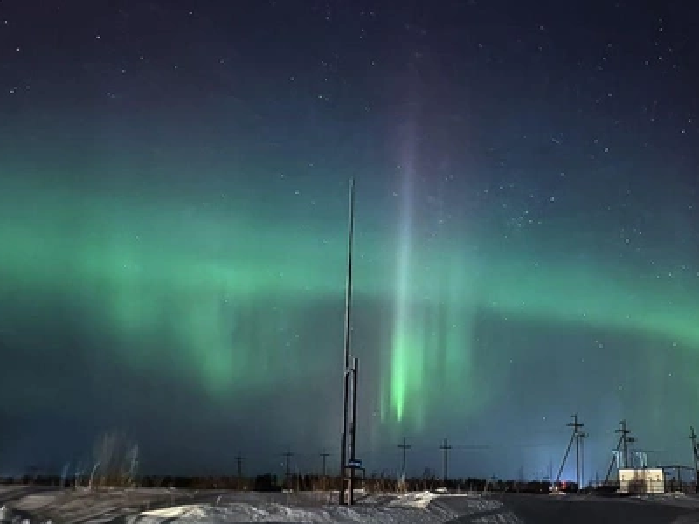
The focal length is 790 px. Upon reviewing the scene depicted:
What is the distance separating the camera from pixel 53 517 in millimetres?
19532

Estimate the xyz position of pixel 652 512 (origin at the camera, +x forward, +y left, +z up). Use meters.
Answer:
(30.84, -12.27, -10.19)

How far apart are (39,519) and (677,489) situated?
204ft

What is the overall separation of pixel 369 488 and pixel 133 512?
21.7 meters

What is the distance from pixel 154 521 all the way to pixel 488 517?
10785 mm

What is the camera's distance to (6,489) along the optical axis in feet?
80.3

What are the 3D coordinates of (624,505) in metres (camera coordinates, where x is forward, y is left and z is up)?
(32.06, -11.55, -10.27)

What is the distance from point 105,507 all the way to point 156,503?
1602mm

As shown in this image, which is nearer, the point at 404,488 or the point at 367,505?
the point at 367,505

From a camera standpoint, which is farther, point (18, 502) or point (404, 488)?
point (404, 488)

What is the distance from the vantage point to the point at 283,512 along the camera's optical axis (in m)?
20.8

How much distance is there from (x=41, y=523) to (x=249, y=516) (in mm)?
4987

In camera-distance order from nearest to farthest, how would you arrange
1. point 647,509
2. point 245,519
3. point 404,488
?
point 245,519 → point 647,509 → point 404,488

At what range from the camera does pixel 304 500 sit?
26563mm

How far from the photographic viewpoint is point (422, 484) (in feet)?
171

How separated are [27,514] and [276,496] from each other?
10.9m

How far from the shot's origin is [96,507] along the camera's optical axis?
21.5 m

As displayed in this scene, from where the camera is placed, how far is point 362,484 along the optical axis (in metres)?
42.8

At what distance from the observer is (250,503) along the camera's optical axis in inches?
859

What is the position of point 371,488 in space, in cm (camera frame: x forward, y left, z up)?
(4057, -116, -1177)

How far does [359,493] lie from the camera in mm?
32679

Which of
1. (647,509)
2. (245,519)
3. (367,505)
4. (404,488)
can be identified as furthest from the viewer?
(404,488)
